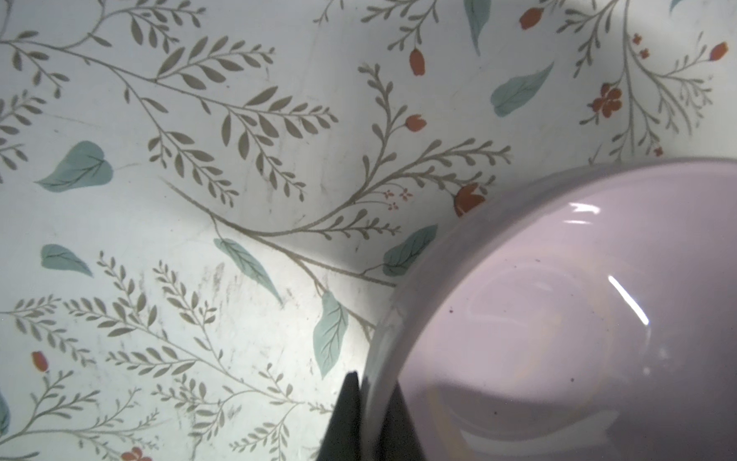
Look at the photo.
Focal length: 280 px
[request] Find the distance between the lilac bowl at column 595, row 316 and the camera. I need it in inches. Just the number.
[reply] 4.9
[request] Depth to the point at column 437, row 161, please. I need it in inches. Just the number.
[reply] 5.0
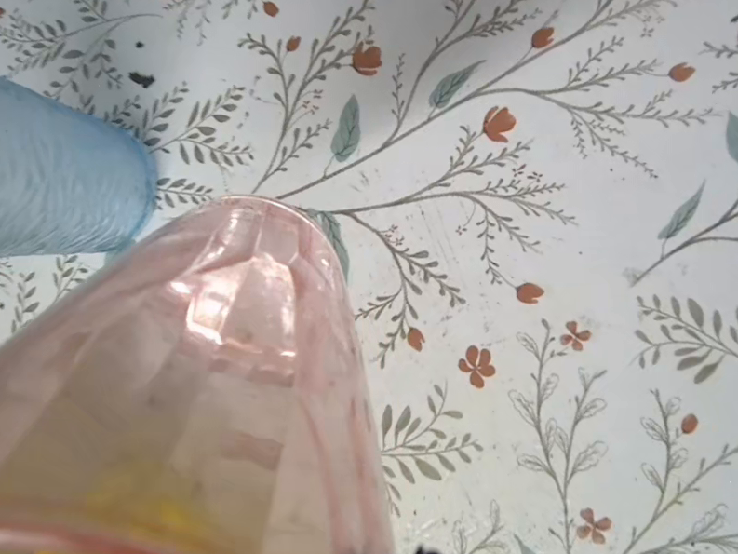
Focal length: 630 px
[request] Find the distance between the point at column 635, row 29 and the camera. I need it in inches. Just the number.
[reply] 10.4
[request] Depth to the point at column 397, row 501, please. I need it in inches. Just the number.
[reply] 11.9
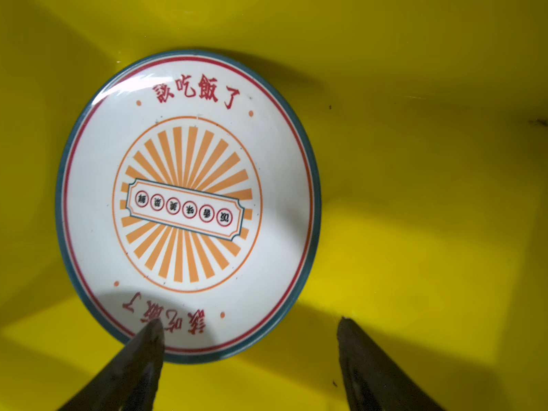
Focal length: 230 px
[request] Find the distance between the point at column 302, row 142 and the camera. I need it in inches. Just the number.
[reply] 5.5
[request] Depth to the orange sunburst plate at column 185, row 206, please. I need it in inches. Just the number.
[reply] 6.6
